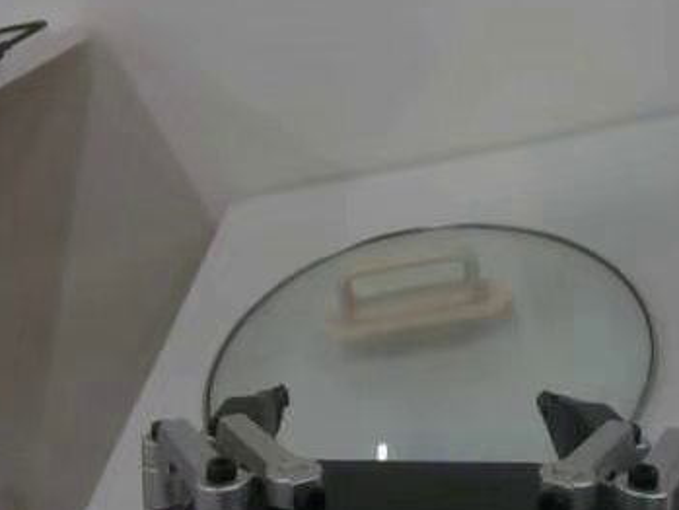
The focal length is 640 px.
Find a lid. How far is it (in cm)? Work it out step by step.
Location: (415, 337)
Endpoints: (224, 343), (654, 343)
Span in pixels = 654 - 224 = 430 px
Actual span ~ 27.8 cm
Depth = focal length * actual span / span in pixels = 640 * 27.8 / 430 = 41.4 cm
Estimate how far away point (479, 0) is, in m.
0.572
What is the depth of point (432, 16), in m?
0.578
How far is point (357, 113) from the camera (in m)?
0.623
